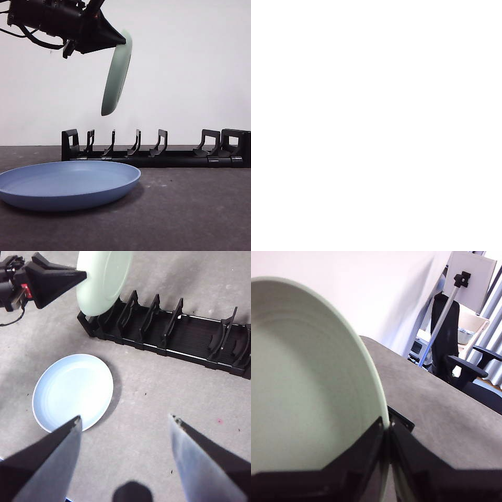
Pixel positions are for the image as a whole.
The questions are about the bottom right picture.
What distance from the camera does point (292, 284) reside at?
0.460 ft

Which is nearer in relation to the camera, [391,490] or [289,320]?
[289,320]

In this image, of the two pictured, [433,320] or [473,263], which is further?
[433,320]

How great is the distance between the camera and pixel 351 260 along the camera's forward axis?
27.15 inches

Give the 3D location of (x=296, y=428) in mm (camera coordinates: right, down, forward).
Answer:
(-55, 36, 167)

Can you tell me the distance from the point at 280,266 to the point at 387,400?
39.6cm

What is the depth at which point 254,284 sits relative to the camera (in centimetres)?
14.8

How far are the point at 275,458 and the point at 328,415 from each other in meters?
0.05

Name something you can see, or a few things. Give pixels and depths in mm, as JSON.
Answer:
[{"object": "black office chair", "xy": [461, 363], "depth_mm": 1277}, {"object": "green plate", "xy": [283, 387], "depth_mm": 167}]

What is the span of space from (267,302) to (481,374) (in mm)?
1204

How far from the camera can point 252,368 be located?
6.68 inches

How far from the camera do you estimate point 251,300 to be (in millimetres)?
154

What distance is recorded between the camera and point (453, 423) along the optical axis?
63.1cm

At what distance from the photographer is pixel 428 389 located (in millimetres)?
749

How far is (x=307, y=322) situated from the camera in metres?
0.15

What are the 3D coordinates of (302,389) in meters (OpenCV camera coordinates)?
(-0.050, 0.009, 0.165)

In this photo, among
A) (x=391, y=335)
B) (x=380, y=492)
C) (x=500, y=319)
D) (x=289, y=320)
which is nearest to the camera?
(x=380, y=492)

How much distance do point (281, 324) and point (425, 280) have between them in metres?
1.17
